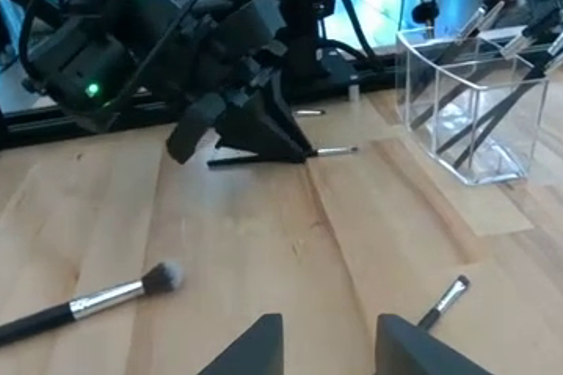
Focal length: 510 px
1. Quick sanity check: is the silver ferrule near (87, 306) closer than 10 cm to the end effector tips? (Y/N)
N.
2. How far the fingers are from the brush near (162, 280)? Round it.
Approx. 24 cm.
3. Is the black handle near (50, 317) left or right of the robot hand?
Left.
